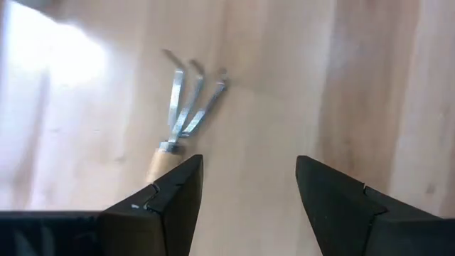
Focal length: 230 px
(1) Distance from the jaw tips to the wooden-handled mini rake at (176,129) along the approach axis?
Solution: ~5.8 cm.
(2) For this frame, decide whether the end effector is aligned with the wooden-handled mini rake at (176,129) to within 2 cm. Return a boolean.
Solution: False
